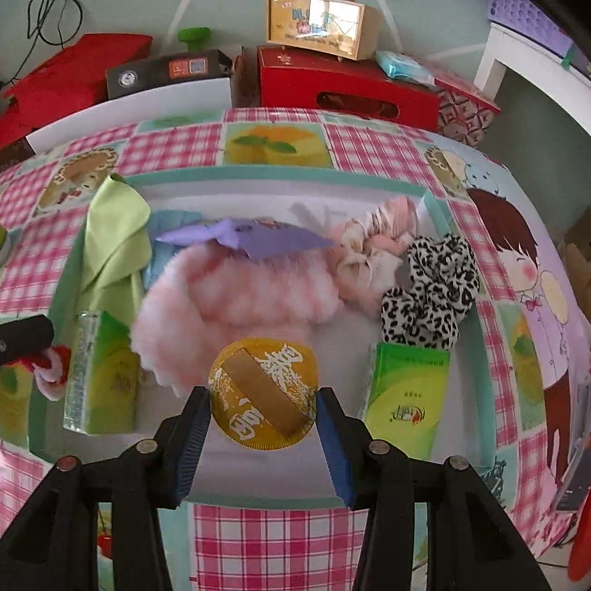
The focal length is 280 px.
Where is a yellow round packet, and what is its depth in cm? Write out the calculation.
Pixel: (290, 366)
Edge pixels: (259, 449), (265, 338)
Apparent span = sqrt((265 - 259)**2 + (449 - 338)**2) = 111 px
True span ~ 4.9 cm
Distance = focal length * true span / apparent span = 280 * 4.9 / 111 = 12.4 cm
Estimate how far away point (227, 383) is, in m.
0.116
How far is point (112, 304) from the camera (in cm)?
16.3
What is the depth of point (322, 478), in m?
0.140
